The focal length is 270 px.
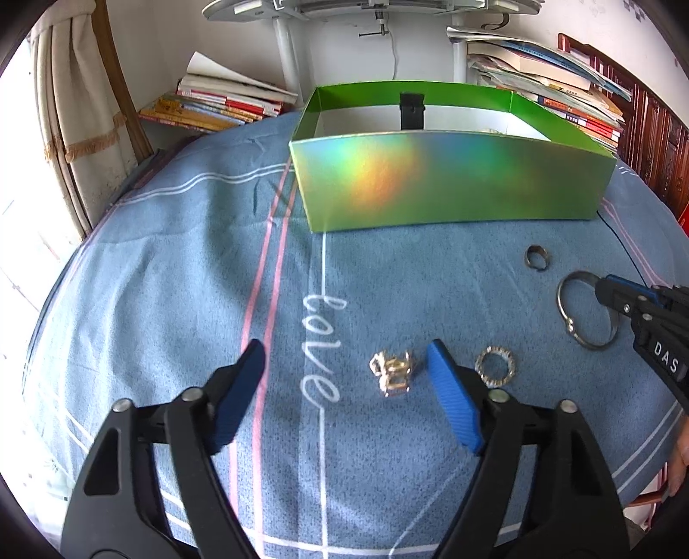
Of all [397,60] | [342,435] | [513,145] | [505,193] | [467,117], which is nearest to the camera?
[342,435]

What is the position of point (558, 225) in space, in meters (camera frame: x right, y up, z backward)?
(0.190, 0.042, -0.175)

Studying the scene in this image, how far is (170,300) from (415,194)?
0.639 feet

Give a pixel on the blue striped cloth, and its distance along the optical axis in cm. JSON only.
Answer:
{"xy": [172, 258], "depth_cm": 20.2}

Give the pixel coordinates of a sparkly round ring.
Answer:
[496,366]

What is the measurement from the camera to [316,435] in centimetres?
10.6

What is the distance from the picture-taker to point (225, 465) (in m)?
0.096

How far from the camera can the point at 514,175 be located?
149mm

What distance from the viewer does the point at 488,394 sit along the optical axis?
7.1 cm

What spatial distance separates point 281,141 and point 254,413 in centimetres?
33.7

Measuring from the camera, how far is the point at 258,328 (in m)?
0.147

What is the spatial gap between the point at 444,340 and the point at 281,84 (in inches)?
23.63

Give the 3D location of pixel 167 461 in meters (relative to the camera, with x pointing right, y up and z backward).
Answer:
(-0.099, -0.106, -0.094)

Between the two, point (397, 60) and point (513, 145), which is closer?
point (513, 145)

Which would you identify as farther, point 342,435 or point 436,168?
point 436,168

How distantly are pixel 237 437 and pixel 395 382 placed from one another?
83mm

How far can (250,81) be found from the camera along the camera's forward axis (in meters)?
0.355

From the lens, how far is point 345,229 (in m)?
0.194

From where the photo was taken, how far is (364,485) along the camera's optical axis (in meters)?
0.089
